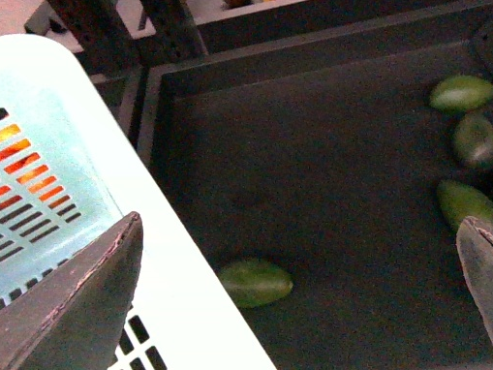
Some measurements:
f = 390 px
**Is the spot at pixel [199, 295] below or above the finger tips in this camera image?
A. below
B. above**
A

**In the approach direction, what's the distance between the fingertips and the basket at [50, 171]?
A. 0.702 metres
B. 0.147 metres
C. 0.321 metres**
B

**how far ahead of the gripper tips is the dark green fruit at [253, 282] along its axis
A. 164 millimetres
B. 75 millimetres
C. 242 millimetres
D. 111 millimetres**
C

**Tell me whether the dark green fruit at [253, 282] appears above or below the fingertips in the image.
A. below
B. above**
A

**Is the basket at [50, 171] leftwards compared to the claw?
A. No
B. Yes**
B

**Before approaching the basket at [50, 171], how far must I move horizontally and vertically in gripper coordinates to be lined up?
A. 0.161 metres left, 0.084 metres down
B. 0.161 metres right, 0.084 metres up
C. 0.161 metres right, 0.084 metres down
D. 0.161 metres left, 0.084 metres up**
A

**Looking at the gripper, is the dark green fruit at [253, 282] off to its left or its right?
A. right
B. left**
B

